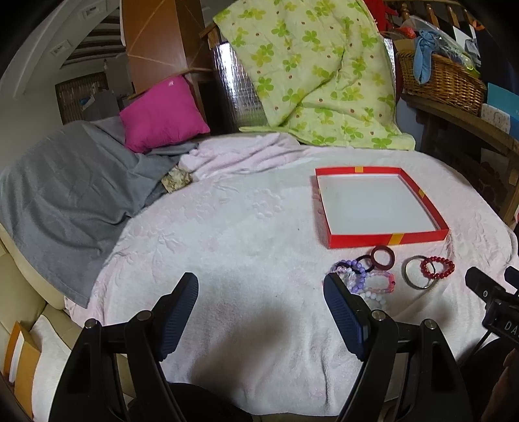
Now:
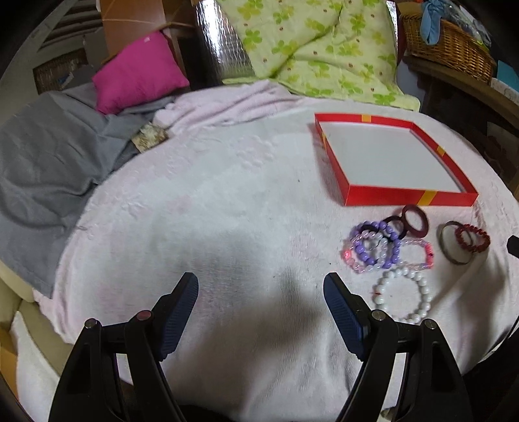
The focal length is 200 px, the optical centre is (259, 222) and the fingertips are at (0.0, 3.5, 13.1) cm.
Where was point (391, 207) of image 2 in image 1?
[365, 247]
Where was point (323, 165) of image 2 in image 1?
[318, 216]
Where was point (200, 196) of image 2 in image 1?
[225, 239]
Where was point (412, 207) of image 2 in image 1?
[382, 247]
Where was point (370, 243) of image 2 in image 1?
[344, 275]
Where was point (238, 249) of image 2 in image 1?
[252, 278]
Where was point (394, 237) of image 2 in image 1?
[362, 270]
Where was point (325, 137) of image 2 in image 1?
[321, 193]
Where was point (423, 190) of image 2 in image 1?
[391, 234]
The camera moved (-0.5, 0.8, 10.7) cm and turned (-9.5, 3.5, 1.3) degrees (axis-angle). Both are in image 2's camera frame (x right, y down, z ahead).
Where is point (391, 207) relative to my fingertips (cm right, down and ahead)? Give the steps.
In image 1: (365, 247)
Lens distortion: too large to triangulate
Depth by eye ≈ 21.8 cm
Right of the camera ≈ 17.2 cm
Down from the camera ≈ -2.0 cm
Offset = (right, down, depth) - fingertips = (17.2, -2.0, 21.8) - (0.0, 3.5, 13.1) = (17.2, -5.5, 8.7) cm
Between the fingers? no
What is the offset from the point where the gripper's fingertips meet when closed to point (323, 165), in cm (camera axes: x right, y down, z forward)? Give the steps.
In image 1: (318, 216)
Lens distortion: too large to triangulate
Depth by eye ≈ 29.8 cm
Right of the camera ≈ 10.3 cm
Down from the camera ≈ -9.2 cm
Offset = (right, down, depth) - fingertips = (10.3, -9.2, 29.8) - (0.0, 3.5, 13.1) = (10.3, -12.7, 16.7) cm
Between the fingers? no
